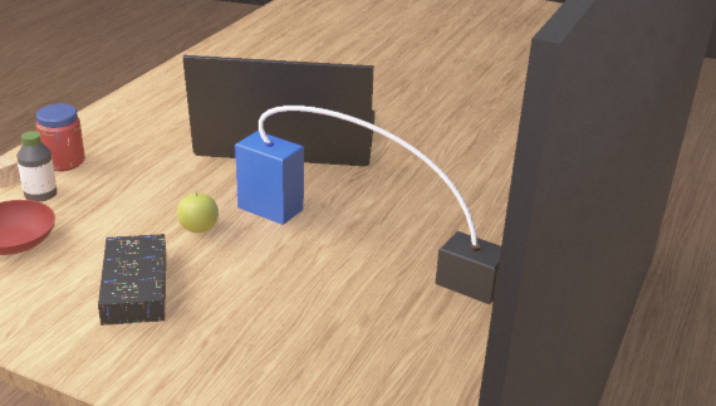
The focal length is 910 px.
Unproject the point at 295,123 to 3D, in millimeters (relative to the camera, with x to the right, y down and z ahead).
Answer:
(-110, -139, 1606)

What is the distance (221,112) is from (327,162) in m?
0.21

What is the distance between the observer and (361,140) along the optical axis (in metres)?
1.62

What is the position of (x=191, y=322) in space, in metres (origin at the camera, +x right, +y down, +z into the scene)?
(-0.231, 0.166, 1.259)

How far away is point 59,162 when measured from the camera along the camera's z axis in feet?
5.20

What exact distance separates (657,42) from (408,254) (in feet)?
1.56

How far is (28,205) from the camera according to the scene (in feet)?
4.75

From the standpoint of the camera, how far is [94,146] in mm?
1685

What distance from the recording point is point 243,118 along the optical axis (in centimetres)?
160.7

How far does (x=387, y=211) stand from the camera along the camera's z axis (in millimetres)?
1527

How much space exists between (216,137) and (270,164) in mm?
243

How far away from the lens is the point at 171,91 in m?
1.90

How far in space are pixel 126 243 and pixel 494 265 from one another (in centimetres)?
54.3

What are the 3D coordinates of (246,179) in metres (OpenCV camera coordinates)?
(-0.180, -0.039, 1.475)

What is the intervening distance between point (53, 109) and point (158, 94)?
1.090ft

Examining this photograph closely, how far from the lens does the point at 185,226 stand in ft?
4.68

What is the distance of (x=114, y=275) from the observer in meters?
1.28
